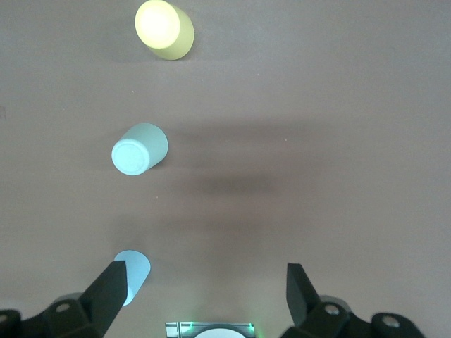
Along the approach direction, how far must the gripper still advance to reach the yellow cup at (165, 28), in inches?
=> 7.9 inches
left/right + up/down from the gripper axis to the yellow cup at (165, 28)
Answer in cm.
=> 6.5 centimeters to the left / 21.5 centimeters up
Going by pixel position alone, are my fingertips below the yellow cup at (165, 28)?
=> yes
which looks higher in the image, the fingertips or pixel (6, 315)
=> the fingertips
